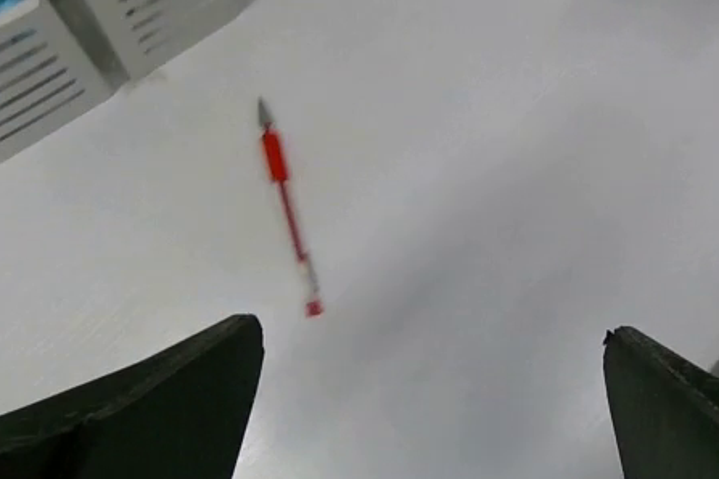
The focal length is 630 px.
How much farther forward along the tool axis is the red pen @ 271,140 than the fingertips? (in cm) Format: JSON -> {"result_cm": 21.8}
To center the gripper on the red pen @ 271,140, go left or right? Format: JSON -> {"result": "left"}
